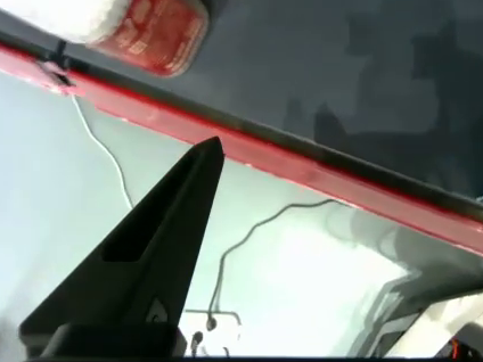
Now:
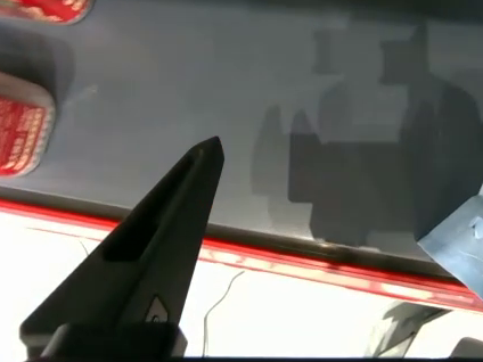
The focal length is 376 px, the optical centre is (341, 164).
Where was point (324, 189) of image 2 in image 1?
[448, 142]
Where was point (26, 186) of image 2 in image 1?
[173, 88]
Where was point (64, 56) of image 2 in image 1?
out of view
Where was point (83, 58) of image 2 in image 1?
out of view
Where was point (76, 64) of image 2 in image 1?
out of view
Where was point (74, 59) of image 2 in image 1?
out of view
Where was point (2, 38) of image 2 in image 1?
out of view
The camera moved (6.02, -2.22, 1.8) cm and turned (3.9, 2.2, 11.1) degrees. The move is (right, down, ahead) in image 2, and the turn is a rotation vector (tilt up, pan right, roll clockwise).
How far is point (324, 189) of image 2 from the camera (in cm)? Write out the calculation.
Match in image 1: (448, 142)
Lens distortion: small
With the camera's turn undone = (448, 142) rotated by (-3.9, -2.2, -11.1) degrees = (429, 149)
Parallax in x = 429 - 324 = 105 px
Pixels from centre = 429 - 341 = 88 px
Depth = (focal length * move right - pixels from centre * move ahead) / parallax = (376 * 6.02 - 88 * 1.8) / 105 = (2263.52 - 158.4) / 105 = 2105.12 / 105 = 20.0 cm
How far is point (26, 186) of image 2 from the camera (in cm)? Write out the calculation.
Match in image 1: (173, 88)
Lens distortion: small
With the camera's turn undone = (173, 88) rotated by (-3.9, -2.2, -11.1) degrees = (148, 148)
Parallax in x = 148 - 26 = 122 px
Pixels from centre = 148 - 341 = -193 px
Depth = (focal length * move right - pixels from centre * move ahead) / parallax = (376 * 6.02 - (-193) * 1.8) / 122 = (2263.52 - (-347.4)) / 122 = 2610.92 / 122 = 21.4 cm
